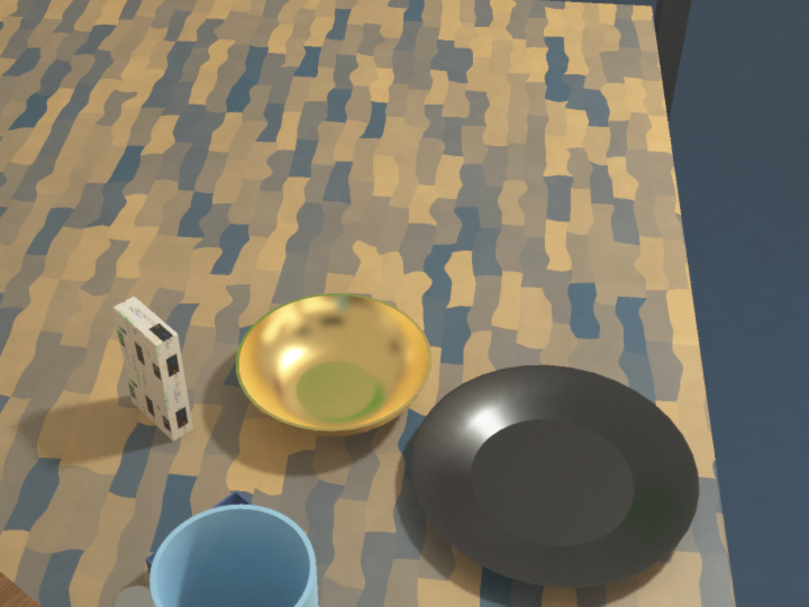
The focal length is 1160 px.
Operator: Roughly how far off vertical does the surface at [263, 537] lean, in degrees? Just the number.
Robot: 0
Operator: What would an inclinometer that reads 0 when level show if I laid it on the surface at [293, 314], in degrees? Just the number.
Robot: 61
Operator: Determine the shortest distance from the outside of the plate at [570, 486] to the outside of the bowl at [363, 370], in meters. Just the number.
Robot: 0.017
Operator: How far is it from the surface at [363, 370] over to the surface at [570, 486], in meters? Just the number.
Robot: 0.226
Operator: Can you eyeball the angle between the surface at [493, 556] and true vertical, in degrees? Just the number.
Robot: 69
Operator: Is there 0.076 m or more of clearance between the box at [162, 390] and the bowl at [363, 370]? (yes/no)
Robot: no
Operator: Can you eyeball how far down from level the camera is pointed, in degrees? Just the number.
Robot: 42
